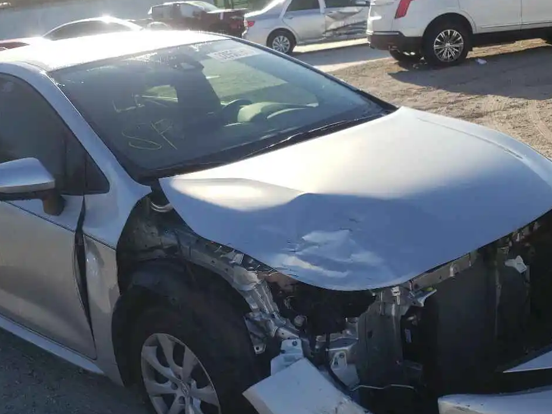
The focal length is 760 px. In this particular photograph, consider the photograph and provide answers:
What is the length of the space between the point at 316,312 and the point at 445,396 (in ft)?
1.87

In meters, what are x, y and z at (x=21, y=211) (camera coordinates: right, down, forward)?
(-1.21, 0.02, 3.59)

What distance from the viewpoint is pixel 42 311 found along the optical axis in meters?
3.70

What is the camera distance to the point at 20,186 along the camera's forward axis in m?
3.19

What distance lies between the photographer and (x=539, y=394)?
2.32 m

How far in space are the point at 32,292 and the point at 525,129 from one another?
20.0 ft

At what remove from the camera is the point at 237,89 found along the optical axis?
4009 millimetres

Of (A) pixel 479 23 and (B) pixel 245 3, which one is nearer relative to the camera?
(A) pixel 479 23

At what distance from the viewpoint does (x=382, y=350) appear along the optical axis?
2.66 metres

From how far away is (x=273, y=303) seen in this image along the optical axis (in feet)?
8.95

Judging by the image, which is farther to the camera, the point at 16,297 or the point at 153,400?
the point at 16,297

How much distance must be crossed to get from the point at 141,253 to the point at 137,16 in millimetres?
36671

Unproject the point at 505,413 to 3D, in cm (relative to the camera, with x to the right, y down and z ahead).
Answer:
(69, 62, 225)

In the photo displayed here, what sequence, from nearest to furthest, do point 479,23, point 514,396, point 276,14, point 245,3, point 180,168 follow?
point 514,396 → point 180,168 → point 479,23 → point 276,14 → point 245,3

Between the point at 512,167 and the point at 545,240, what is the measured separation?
13.1 inches

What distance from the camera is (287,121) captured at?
3762mm

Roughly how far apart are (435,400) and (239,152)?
4.82 ft

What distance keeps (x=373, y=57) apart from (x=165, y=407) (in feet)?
47.3

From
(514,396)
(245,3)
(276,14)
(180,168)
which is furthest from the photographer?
(245,3)

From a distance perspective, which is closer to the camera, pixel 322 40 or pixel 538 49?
pixel 538 49

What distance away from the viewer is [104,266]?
10.5 ft

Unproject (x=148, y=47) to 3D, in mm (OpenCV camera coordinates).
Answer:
(-684, -850, 4091)

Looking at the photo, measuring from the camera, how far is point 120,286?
317cm
